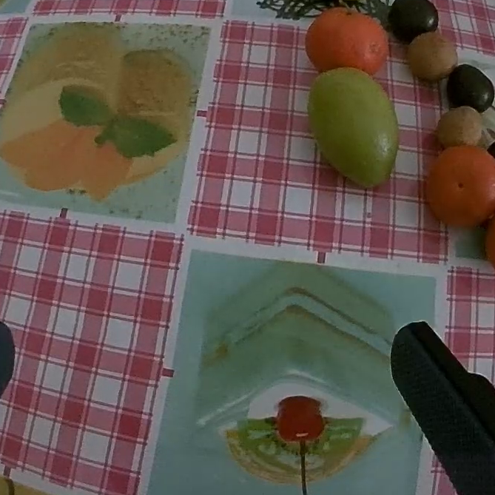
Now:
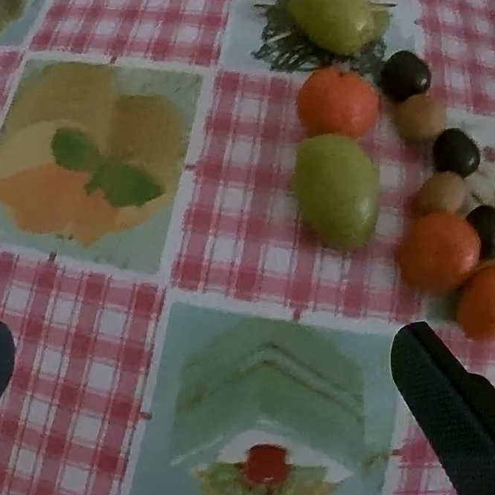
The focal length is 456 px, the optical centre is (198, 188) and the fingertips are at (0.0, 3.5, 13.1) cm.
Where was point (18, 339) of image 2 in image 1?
[31, 301]
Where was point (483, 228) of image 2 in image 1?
out of view
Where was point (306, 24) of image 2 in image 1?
out of view
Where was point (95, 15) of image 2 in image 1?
out of view
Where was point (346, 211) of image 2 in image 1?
[365, 144]
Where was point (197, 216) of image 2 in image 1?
[212, 162]
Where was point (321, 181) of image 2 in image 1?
[337, 116]
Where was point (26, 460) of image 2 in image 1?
[42, 430]
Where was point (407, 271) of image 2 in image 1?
[431, 206]
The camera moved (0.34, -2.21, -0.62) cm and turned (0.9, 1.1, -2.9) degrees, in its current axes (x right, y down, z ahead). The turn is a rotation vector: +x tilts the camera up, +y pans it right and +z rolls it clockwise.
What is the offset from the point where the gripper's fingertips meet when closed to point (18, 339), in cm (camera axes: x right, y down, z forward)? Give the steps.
Same point in image 1: (31, 301)
Lens distortion: too large to triangulate
Depth by eye ≈ 20.2 cm
Right of the camera ≈ -8.8 cm
Down from the camera ≈ 7.4 cm
From the fingertips = (right, down, depth) - fingertips = (-8.8, 7.4, 20.2) - (0.0, 3.5, 13.1) = (-8.8, 3.9, 7.1) cm
If I closed now, would that point be between the fingertips? no
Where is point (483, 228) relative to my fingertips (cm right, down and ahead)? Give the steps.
Same point in image 1: out of view, so can't triangulate
Depth by eye ≈ 18.7 cm
Right of the camera ≈ 13.7 cm
Down from the camera ≈ 1.9 cm
From the fingertips = (right, down, depth) - fingertips = (13.7, 1.9, 18.7) - (0.0, 3.5, 13.1) = (13.7, -1.6, 5.6) cm
If I closed now, would that point be between the fingertips? no
